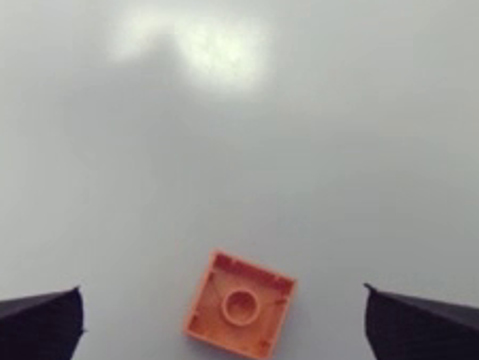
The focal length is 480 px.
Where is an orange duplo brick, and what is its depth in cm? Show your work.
Location: (239, 305)
Edge pixels: (198, 291), (282, 323)
Apparent size = √((282 − 198)² + (323 − 291)²) = 90 px
True size ≈ 3.2 cm
Distance from the camera = focal length × true size / apparent size = 480 × 3.2 / 90 = 17.1 cm
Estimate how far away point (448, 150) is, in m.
0.211
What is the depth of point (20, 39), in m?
0.212
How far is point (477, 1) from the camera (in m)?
0.242
